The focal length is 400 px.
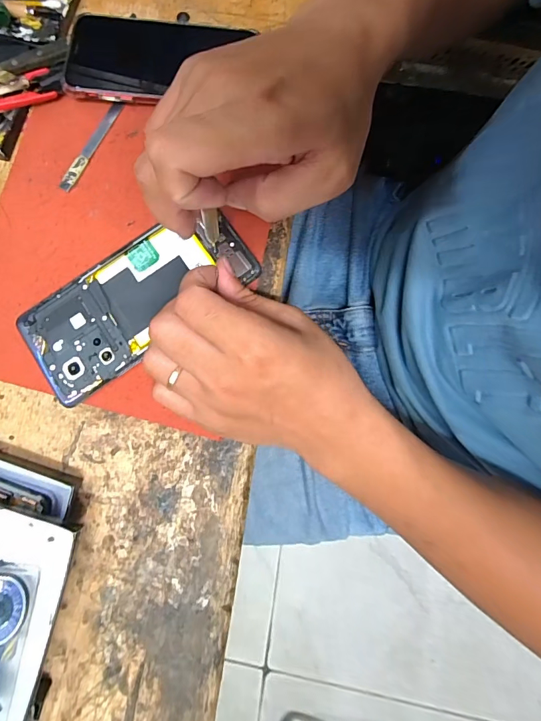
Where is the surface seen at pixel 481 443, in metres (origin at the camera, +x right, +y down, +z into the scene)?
(0.150, 0.048, 0.357)

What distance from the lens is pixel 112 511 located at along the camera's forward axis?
0.903 feet

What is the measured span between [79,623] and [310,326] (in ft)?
0.746

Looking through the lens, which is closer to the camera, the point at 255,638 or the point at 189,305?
the point at 189,305

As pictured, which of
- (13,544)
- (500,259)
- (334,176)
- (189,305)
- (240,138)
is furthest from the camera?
(500,259)

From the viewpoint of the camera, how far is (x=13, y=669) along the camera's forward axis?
23.4 centimetres

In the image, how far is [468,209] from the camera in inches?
11.55

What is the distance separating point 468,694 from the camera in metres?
1.040

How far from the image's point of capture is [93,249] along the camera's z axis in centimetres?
26.3

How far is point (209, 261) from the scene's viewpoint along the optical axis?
266 millimetres

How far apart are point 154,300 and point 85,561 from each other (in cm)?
16.8

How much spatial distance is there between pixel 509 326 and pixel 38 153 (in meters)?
0.351

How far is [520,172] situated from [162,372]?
0.253 m

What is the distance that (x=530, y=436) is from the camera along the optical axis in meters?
0.320

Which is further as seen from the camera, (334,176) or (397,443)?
(397,443)

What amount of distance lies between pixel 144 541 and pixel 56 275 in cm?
18.4

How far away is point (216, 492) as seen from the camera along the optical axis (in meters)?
0.284

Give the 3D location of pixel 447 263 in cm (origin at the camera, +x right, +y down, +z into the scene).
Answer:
(12.9, -8.3, 32.4)

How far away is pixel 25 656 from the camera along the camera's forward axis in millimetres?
236

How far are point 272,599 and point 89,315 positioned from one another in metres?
0.916

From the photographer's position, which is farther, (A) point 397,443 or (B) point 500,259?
(B) point 500,259

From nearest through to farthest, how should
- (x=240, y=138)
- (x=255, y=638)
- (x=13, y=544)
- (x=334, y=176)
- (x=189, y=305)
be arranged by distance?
1. (x=240, y=138)
2. (x=334, y=176)
3. (x=189, y=305)
4. (x=13, y=544)
5. (x=255, y=638)

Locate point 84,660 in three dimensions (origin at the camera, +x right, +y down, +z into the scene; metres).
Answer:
(-0.116, 0.167, 0.273)
